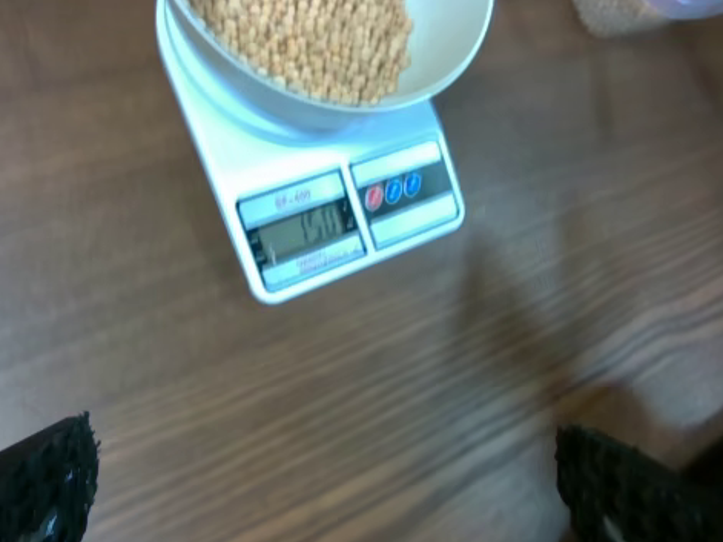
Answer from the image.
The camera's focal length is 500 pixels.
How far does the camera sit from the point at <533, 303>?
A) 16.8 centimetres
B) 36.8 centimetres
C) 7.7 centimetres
B
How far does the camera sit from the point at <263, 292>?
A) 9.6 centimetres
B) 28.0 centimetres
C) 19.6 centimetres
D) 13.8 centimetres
B
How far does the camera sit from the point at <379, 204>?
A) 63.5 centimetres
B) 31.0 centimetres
B
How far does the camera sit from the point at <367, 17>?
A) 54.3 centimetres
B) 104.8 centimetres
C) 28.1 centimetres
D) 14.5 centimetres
C
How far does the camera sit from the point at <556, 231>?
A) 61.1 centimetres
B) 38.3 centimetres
B
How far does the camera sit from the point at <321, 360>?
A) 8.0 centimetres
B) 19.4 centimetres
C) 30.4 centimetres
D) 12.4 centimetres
C
